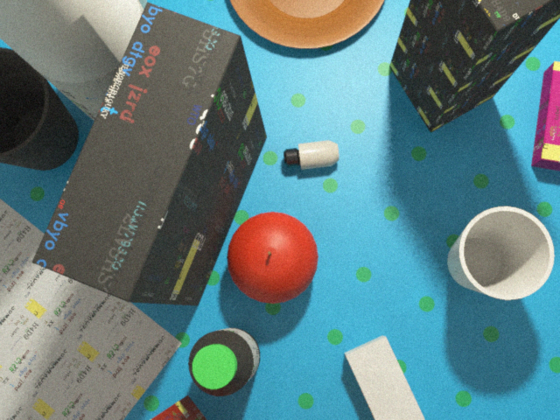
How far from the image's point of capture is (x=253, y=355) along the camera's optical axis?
51.5 cm

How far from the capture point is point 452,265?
0.546 m

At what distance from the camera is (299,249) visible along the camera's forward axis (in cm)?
52.9

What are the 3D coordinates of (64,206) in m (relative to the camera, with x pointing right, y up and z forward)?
(-0.119, 0.002, 0.374)

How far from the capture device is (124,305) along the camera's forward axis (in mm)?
592

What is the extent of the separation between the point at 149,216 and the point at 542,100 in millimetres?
390

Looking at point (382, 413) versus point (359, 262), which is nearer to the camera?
point (382, 413)

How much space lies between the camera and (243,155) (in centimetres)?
53.0

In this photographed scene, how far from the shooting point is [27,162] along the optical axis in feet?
1.815

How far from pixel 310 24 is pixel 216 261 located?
231 millimetres

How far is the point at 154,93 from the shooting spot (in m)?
0.381

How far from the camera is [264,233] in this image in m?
0.529

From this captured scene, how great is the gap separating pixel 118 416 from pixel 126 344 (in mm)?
61

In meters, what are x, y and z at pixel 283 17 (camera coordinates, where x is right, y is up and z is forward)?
(0.003, 0.176, 0.617)

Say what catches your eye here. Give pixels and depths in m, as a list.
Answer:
- box [160, 165]: 0.375 m
- plug [312, 155]: 0.582 m

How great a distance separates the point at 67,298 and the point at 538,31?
0.434 m

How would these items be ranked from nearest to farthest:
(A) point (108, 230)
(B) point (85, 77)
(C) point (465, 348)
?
(A) point (108, 230) < (B) point (85, 77) < (C) point (465, 348)

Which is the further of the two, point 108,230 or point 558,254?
point 558,254
